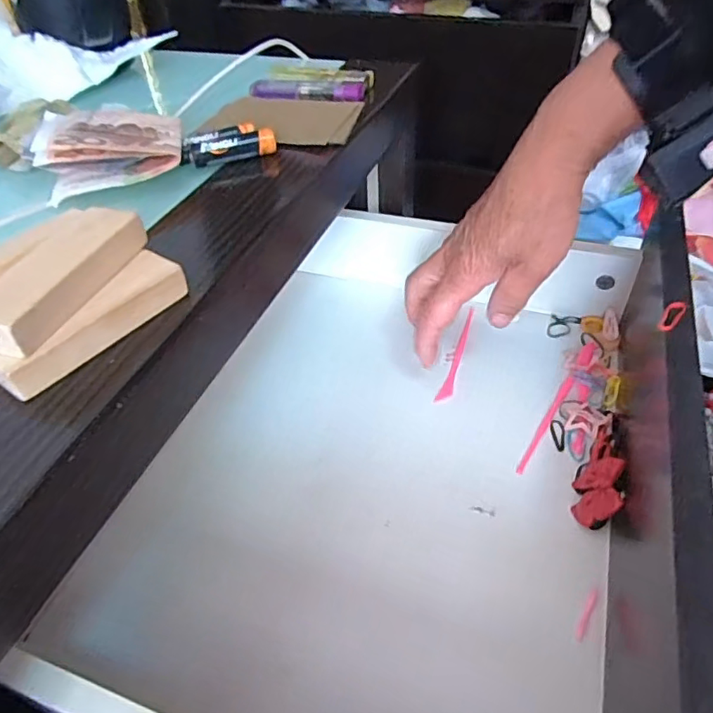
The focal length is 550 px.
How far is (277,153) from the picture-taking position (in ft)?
1.083

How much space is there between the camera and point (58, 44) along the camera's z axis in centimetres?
42.0

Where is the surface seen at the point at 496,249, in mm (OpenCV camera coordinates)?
(82, -63, 325)

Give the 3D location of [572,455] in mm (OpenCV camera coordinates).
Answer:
(139, 64, 358)

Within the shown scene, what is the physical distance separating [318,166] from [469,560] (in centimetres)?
25.0

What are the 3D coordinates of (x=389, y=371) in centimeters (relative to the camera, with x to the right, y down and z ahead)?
(2.5, 1.2, 42.6)

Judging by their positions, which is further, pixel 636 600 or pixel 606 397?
pixel 606 397

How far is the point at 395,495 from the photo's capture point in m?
0.346

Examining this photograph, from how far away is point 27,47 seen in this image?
430mm

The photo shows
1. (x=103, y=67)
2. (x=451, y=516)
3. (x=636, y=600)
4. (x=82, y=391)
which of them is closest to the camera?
(x=82, y=391)

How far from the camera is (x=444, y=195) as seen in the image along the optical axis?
829 millimetres

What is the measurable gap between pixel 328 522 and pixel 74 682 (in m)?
0.153

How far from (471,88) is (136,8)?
42.3 cm

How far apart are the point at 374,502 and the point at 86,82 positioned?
382mm

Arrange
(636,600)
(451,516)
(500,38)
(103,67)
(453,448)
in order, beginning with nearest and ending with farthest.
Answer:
(636,600) < (451,516) < (453,448) < (103,67) < (500,38)

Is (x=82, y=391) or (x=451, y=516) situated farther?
(x=451, y=516)

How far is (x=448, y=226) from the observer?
445mm

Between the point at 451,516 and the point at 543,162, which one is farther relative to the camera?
the point at 451,516

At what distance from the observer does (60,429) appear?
18.6 centimetres

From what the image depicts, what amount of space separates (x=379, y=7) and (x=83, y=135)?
1.885 feet

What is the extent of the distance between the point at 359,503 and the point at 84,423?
193mm

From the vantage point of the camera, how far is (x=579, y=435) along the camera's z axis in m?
0.367

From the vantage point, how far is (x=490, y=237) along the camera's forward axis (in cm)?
32.4
